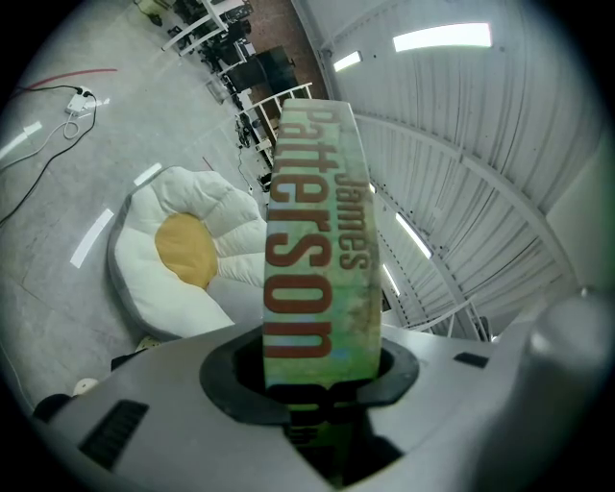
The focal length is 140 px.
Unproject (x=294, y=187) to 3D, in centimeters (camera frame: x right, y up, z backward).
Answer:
(-0.7, 2.8, -6.6)

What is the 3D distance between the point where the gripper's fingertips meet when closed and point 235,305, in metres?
0.700

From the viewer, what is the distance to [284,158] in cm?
6.9

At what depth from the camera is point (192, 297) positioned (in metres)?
0.513

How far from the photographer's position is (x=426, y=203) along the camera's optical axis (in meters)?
2.385

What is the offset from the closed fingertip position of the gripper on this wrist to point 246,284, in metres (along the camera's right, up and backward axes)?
(-0.359, -0.170, -0.665)

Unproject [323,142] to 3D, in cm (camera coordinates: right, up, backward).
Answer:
(0.9, 5.9, -7.2)

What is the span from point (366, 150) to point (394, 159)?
4.711 feet

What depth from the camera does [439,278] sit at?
2.578m

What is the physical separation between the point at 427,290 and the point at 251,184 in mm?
4900

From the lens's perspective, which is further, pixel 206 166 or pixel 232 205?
pixel 206 166

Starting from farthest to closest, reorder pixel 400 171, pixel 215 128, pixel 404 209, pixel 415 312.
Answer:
pixel 415 312, pixel 404 209, pixel 400 171, pixel 215 128

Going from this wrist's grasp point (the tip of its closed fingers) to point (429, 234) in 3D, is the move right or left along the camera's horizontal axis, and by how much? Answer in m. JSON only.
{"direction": "right", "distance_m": 2.172}

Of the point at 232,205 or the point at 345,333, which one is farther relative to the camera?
the point at 232,205

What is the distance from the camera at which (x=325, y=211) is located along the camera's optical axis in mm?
65

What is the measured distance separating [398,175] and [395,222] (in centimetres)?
148.9

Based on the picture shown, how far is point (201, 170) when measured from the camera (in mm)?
1178

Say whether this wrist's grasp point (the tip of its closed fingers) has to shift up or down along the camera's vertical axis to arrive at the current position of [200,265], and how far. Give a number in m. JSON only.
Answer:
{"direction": "down", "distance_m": 0.048}

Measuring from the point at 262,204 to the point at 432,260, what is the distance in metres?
3.578

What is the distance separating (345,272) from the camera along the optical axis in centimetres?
6.0

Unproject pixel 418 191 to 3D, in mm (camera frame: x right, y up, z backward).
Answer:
(2283, 1124, -2486)

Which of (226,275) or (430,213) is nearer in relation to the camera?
(226,275)

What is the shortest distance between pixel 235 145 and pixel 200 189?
2330 millimetres

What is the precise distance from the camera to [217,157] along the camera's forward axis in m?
1.532

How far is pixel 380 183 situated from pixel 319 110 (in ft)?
15.992

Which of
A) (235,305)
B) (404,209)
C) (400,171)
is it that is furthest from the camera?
(404,209)

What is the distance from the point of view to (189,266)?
1.870 feet
